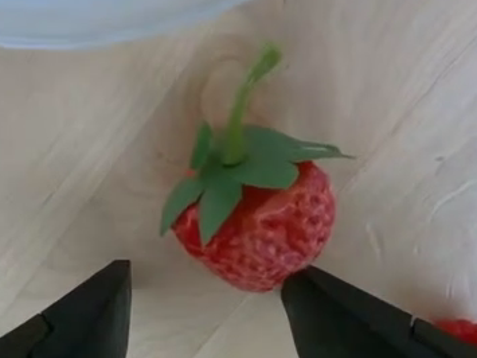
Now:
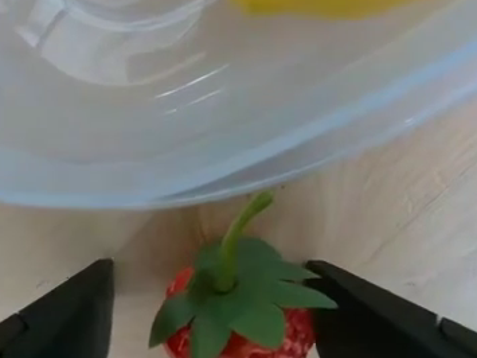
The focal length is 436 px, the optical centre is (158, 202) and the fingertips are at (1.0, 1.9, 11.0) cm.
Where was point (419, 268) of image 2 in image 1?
[447, 141]
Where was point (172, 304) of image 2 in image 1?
[180, 189]
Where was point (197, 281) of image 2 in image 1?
[205, 163]
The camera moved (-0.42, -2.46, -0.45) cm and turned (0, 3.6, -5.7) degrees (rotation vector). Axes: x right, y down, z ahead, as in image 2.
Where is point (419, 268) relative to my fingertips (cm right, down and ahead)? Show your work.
Match in image 1: (447, 141)
Lens distortion: small
Corrected for the turn = (447, 141) rotated by (0, -3.6, 5.7) degrees = (414, 170)
Disparity in y = 170 − 268 = -98 px
Pixels from centre = 170 − 202 = -32 px
Depth = (focal length × move down − pixels from centre × move ahead) ÷ disparity = (436 × (-2.46) − (-32) × (-0.45)) ÷ (-98) = (-1072.56 − 14.4) ÷ (-98) = -1086.96 ÷ (-98) = 11.1 cm
Right of the camera = (x − centre x) × depth ÷ focal length = (419 − 158) × 11.1 ÷ 436 = 6.6 cm
Down from the camera = (y − centre y) × depth ÷ focal length = (268 − 202) × 11.1 ÷ 436 = 1.7 cm
Offset = (right, down, depth) − fingertips = (6.6, 1.7, 11.1) − (1.0, 1.9, 11.0) = (5.6, -0.2, 0.1) cm
Would the fingertips close on that exact spot? no
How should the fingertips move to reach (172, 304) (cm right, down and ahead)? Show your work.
Match in image 1: (180, 189)
Lens distortion: small
Corrected for the turn = (180, 189) rotated by (0, -3.6, 5.7) degrees = (154, 190)
Disparity in y = 190 − 304 = -114 px
Pixels from centre = 190 − 202 = -12 px
Depth = (focal length × move down − pixels from centre × move ahead) ÷ disparity = (436 × (-2.46) − (-12) × (-0.45)) ÷ (-114) = (-1072.56 − 5.4) ÷ (-114) = -1077.96 ÷ (-114) = 9.5 cm
Right of the camera = (x − centre x) × depth ÷ focal length = (172 − 158) × 9.5 ÷ 436 = 0.3 cm
Down from the camera = (y − centre y) × depth ÷ focal length = (304 − 202) × 9.5 ÷ 436 = 2.2 cm
Offset = (right, down, depth) − fingertips = (0.3, 2.2, 9.5) − (1.0, 1.9, 11.0) = (-0.7, 0.3, -1.5) cm
Would the fingertips close on that exact spot? yes
